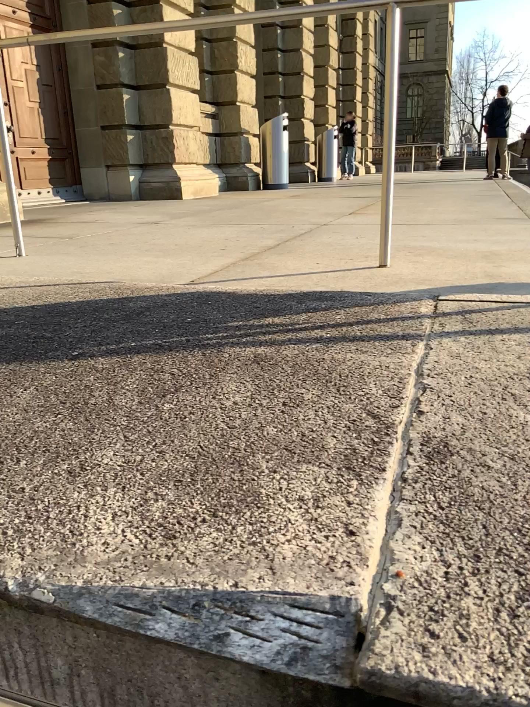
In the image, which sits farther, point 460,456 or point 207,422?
point 207,422

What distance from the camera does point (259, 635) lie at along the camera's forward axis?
527mm

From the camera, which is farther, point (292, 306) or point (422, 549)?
point (292, 306)

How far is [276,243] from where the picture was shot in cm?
336

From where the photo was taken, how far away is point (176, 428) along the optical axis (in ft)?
2.88

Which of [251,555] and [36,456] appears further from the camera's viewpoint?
[36,456]

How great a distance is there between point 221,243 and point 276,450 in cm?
273

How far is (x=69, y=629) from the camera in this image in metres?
0.75

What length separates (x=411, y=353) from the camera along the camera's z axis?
116cm

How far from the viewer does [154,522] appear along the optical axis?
66 centimetres

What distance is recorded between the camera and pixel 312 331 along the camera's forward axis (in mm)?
1341

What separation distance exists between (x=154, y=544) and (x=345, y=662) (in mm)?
236

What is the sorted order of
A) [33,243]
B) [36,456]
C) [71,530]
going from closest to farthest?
[71,530]
[36,456]
[33,243]

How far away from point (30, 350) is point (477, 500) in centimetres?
97

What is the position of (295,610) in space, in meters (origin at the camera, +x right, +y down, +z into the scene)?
(0.03, 0.25, 0.54)

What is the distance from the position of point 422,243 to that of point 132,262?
1.46m

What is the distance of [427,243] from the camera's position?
300 centimetres

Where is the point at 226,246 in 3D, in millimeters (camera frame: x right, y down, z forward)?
(-210, -558, 3275)

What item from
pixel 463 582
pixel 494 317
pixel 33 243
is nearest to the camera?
pixel 463 582

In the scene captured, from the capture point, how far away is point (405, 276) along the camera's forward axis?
2.10 metres

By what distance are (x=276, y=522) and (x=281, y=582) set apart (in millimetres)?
93

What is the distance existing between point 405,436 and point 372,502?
0.17 m

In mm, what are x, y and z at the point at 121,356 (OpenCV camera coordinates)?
(-293, 22, 1204)
